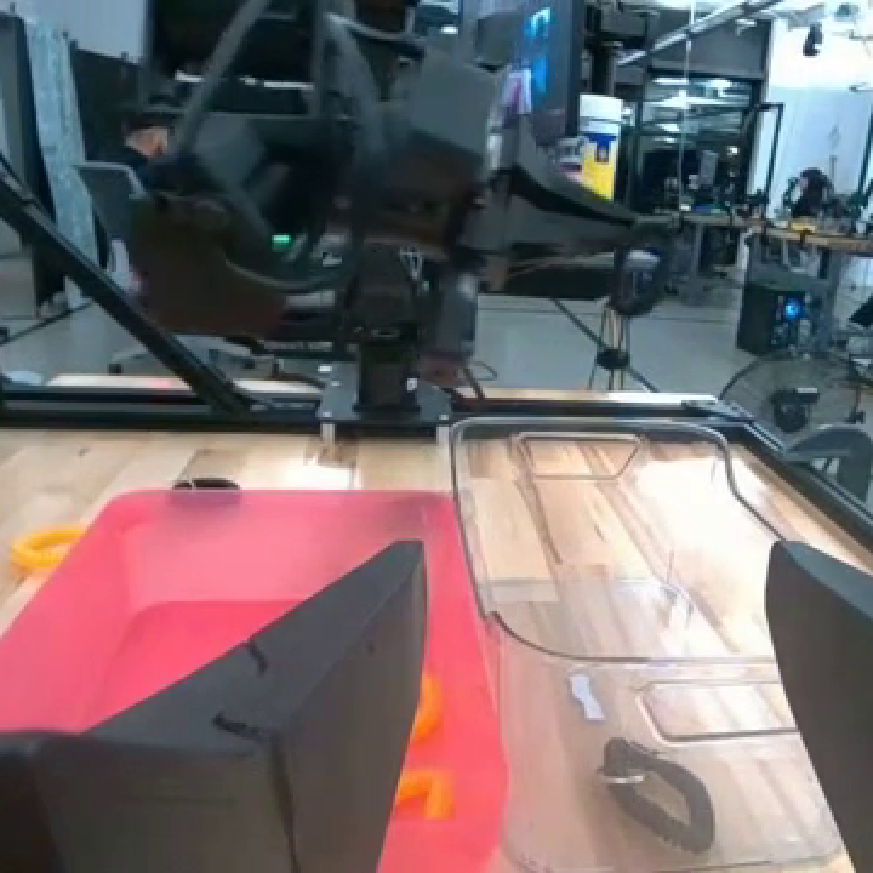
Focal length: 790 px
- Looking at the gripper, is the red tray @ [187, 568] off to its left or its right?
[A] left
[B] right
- A
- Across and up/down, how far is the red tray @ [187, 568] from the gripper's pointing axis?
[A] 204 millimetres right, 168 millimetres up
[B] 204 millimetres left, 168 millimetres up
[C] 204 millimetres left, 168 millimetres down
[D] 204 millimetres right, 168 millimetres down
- C
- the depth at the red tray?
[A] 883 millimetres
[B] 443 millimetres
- B
